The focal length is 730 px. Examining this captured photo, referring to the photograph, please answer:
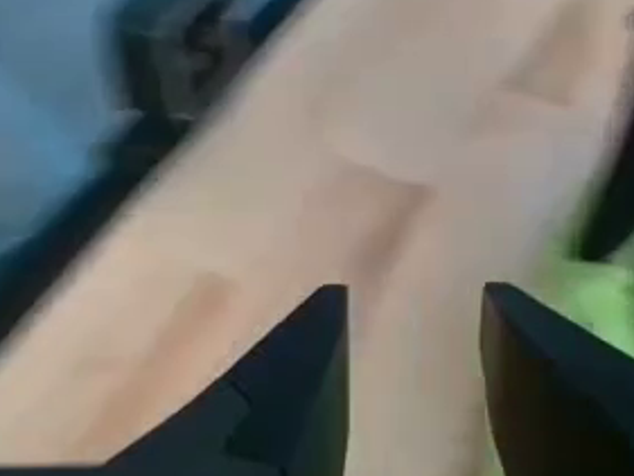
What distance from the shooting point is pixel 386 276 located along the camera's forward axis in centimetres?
25.4

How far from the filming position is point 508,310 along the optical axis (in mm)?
94

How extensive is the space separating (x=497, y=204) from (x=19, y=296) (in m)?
0.172

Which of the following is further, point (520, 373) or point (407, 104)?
point (407, 104)

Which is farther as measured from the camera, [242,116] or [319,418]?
[242,116]

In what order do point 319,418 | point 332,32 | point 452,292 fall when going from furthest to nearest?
1. point 332,32
2. point 452,292
3. point 319,418

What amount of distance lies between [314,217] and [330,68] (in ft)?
0.283

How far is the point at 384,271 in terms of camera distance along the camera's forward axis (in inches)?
10.06

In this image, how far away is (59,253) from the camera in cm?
25.8

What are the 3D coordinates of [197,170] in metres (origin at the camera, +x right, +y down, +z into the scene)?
(-0.045, -0.026, 0.282)

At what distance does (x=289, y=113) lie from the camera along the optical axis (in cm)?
30.3

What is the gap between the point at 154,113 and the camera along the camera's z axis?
0.272 m

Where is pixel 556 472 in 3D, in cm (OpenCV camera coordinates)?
(2.5, 2.5, 7.8)

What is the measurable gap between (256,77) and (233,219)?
80mm

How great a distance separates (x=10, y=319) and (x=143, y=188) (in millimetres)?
66

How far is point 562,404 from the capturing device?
0.245 feet

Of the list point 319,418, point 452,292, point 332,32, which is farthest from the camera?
point 332,32

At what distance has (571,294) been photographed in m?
0.252

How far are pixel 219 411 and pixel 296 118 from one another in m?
0.242

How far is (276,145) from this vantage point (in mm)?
292

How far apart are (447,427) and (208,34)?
159 millimetres

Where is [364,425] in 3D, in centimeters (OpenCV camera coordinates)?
(1.4, 5.5, 22.1)

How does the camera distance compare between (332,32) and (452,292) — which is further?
(332,32)
